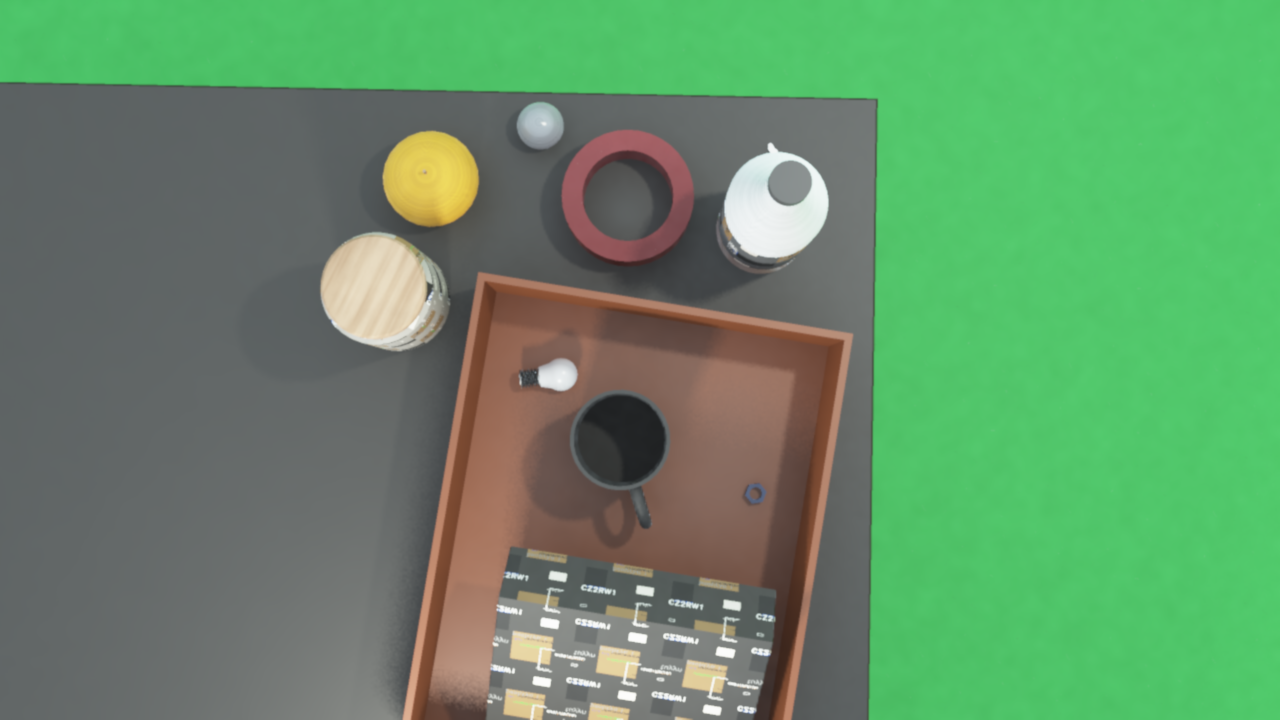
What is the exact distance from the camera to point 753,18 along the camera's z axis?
7.062ft

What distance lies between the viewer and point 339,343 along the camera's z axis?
1.501m

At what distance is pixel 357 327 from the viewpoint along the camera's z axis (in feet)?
4.423

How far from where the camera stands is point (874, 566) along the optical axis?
212.9cm

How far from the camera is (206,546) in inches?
58.87

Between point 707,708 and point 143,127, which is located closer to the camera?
point 707,708

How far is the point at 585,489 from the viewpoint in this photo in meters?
1.494

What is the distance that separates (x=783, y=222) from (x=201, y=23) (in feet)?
3.711

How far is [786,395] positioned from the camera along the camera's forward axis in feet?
4.911

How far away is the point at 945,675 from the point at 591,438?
0.818 m

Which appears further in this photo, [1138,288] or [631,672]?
[1138,288]

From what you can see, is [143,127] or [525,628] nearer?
[525,628]

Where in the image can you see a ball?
[540, 125]

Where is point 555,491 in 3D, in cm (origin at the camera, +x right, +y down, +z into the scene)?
(-7.2, 11.2, 149.4)

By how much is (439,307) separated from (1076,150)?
102.4 cm

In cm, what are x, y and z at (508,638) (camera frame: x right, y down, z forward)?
(-10.3, 21.7, 136.6)

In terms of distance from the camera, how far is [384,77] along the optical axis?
2.150 m

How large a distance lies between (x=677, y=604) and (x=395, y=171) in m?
0.423
